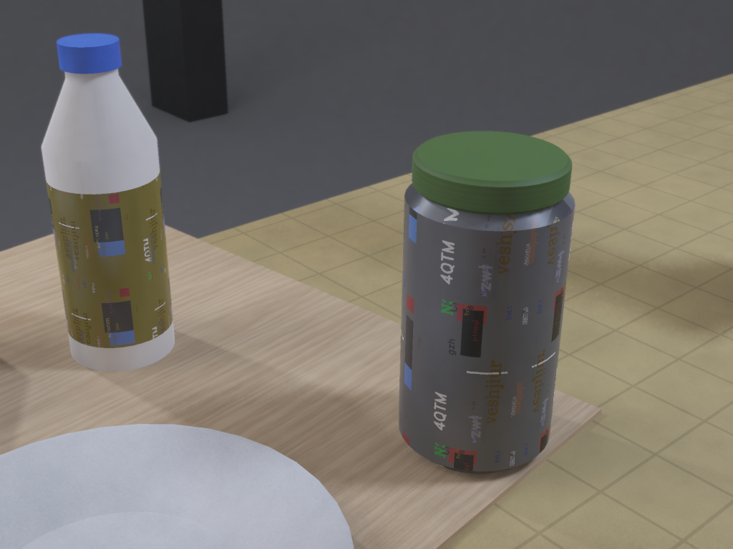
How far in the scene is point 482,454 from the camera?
453 millimetres

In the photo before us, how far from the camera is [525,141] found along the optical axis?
44.4cm

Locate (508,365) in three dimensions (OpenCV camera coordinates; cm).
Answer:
(6.2, 4.0, 43.3)

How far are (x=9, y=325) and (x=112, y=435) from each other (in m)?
0.170

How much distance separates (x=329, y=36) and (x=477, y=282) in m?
3.658

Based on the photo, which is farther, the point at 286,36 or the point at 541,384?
the point at 286,36

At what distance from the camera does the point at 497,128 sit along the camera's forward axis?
289.6 centimetres

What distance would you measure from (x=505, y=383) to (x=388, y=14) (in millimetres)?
4076

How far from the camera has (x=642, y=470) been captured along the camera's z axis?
47.4 cm

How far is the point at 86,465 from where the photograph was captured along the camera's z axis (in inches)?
17.50

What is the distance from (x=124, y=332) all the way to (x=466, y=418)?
0.200m

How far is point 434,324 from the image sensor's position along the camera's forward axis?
43.3 centimetres

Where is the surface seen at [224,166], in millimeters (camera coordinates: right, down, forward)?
(-372, -284, 2588)

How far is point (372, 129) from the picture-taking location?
113.17 inches

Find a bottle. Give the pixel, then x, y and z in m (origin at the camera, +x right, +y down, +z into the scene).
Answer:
(107, 213), at (-0.132, -0.031, 0.503)

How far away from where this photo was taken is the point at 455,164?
416mm

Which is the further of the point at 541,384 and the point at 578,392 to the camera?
the point at 578,392

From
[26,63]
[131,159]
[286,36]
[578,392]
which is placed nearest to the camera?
[131,159]
